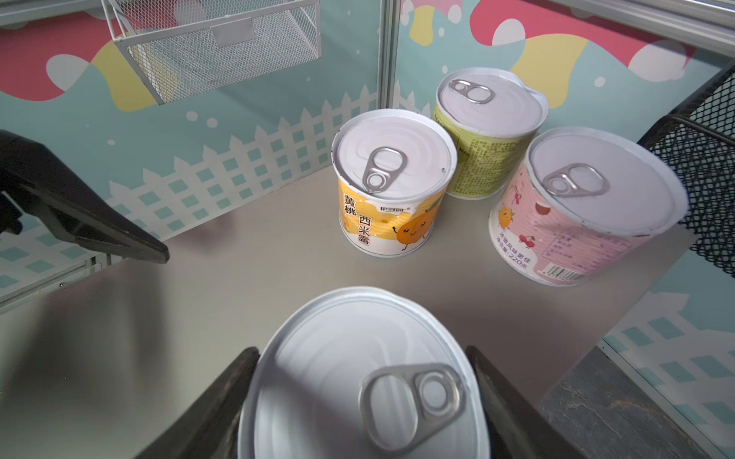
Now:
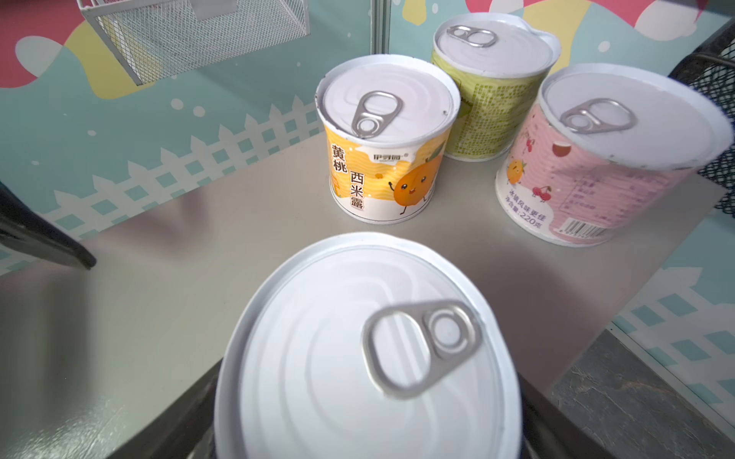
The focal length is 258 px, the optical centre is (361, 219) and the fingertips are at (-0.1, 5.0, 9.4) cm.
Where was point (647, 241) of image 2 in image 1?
[621, 284]
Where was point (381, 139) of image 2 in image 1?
[387, 195]
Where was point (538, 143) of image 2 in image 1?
[524, 199]
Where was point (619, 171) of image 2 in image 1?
[590, 233]
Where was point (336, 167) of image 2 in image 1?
[347, 210]
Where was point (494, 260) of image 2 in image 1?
[484, 296]
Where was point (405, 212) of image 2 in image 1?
[406, 249]
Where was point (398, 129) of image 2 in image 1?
[402, 185]
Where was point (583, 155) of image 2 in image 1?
[560, 216]
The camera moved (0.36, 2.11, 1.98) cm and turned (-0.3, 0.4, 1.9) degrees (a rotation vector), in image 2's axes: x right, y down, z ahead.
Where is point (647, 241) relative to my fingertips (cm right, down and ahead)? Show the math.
In image 1: (621, 284)
Lens distortion: small, but non-square pixels can throw off triangulation
Estimated depth ≈ 15.2 cm
Right of the camera = (x - centre x) · depth / focal length = (647 - 361) · 15.2 / 258 = 16.8 cm
Down from the camera = (y - centre y) · depth / focal length = (241 - 219) · 15.2 / 258 = 1.3 cm
Offset = (right, down, depth) - fingertips = (16.8, 1.3, 15.2) - (-0.1, 5.0, 9.4) = (16.9, -3.7, 5.8) cm
Would closing now pinch that exact spot? no
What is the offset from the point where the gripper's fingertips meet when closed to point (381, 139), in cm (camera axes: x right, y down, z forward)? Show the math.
In image 1: (387, 195)
Lens distortion: small, but non-square pixels can throw off triangulation
Estimated depth ≈ 12.0 cm
Right of the camera ≈ 0.9 cm
Down from the camera ≈ -3.5 cm
Offset = (right, down, depth) - fingertips = (0.9, -3.5, 12.0) - (-0.1, 5.0, 9.4) = (1.0, -8.5, 2.6) cm
Would closing now pinch that exact spot? no
